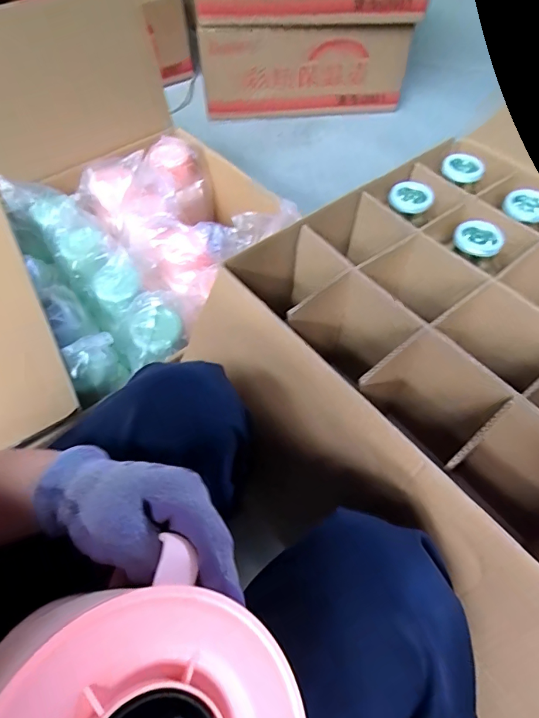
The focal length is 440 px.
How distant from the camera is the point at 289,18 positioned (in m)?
1.14

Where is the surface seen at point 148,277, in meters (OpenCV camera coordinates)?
(-0.203, -0.136, 0.730)

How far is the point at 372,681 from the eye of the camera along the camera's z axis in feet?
0.82

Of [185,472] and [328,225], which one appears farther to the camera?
[328,225]

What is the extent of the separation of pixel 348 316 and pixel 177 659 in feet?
1.48

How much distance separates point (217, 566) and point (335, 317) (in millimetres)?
398

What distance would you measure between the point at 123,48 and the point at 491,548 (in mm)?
1109

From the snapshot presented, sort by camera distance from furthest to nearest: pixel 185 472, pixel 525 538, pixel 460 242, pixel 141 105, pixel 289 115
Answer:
pixel 289 115
pixel 141 105
pixel 460 242
pixel 525 538
pixel 185 472

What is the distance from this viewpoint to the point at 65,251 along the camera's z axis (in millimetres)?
697

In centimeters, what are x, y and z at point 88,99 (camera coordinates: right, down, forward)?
(-35.9, -51.3, 86.3)

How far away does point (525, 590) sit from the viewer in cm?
34.2

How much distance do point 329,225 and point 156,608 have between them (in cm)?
54.8

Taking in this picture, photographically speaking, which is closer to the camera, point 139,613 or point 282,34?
point 139,613

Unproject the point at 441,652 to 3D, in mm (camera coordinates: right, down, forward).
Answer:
(112, 190, 283)

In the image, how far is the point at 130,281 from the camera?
666 millimetres

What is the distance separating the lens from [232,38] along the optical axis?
1113 millimetres

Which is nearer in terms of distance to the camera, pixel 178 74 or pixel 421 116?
pixel 178 74

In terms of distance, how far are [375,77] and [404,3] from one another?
0.628 feet

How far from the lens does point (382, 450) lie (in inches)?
16.21

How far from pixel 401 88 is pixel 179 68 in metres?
0.74

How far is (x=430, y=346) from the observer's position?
469 millimetres

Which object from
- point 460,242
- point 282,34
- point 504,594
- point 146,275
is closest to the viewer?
point 504,594

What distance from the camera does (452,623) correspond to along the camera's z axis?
0.978 feet
